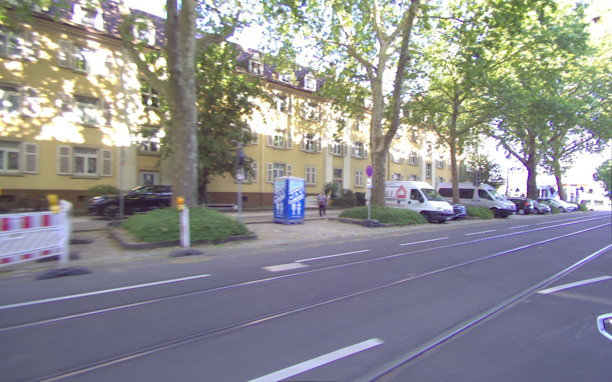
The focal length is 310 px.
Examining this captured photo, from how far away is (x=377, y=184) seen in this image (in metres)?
17.4

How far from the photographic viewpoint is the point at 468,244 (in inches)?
370

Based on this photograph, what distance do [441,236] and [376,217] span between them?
4.61 meters

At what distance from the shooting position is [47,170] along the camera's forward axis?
17.4 meters

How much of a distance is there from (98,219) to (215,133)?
8.68 m

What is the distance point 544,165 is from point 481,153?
34.7 feet

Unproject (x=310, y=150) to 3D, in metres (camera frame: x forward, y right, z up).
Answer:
(29.55, 0.25, 3.89)

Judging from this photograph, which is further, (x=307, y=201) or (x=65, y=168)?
(x=307, y=201)

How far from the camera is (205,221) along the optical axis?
9830 millimetres

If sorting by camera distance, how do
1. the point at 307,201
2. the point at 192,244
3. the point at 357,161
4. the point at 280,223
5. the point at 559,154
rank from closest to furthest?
the point at 192,244 < the point at 280,223 < the point at 307,201 < the point at 357,161 < the point at 559,154

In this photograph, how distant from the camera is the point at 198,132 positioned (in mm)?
18392

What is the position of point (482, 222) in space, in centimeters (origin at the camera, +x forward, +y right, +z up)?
(1802, 1002, -158)

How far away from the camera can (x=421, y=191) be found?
18.1m

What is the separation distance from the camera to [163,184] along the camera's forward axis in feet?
69.2

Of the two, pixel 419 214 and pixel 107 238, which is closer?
pixel 107 238

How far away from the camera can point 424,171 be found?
41.7 metres

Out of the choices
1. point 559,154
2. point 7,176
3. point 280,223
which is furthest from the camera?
point 559,154

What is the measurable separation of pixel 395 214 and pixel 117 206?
1304 centimetres

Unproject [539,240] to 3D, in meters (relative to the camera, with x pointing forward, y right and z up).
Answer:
(10.68, 7.85, -1.55)

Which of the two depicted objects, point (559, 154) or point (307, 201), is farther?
point (559, 154)

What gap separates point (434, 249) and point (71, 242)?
10.2 metres

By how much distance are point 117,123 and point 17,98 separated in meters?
4.59

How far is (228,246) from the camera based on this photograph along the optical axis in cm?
928
